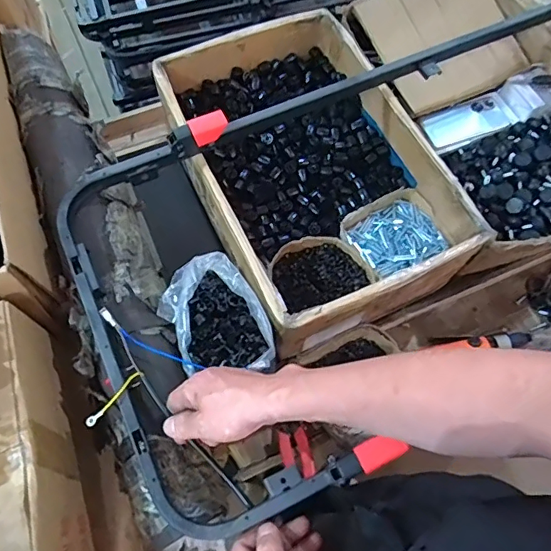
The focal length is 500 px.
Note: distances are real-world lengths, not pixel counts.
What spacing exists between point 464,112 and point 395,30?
230 millimetres

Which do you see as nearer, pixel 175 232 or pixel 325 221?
pixel 325 221

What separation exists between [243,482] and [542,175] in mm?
707

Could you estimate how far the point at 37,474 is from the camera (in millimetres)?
525

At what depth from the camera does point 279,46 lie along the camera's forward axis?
3.064 ft

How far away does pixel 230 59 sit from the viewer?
0.909 m

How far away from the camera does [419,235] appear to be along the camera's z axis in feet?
2.791

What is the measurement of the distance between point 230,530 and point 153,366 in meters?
0.208

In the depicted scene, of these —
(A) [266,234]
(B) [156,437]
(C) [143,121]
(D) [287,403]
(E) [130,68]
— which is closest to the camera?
(D) [287,403]

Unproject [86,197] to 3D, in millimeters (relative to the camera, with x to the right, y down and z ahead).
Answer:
(-271, -111, 701)

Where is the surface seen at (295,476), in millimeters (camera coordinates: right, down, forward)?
(21, 218, 557)

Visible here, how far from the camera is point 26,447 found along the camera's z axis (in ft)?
1.737

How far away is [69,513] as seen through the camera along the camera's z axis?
58.1cm

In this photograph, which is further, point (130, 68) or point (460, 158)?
point (130, 68)

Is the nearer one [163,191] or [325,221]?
[325,221]

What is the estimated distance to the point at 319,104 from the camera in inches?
36.39

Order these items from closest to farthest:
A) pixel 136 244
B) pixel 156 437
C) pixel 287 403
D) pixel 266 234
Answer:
pixel 287 403, pixel 156 437, pixel 136 244, pixel 266 234

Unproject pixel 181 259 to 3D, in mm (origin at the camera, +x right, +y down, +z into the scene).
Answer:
(-214, -37, 1127)

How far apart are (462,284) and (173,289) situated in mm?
533

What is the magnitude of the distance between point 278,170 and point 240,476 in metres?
0.513

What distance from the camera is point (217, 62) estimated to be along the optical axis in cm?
89.6

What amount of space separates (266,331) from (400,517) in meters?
0.257

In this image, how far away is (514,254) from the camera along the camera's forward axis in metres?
0.794
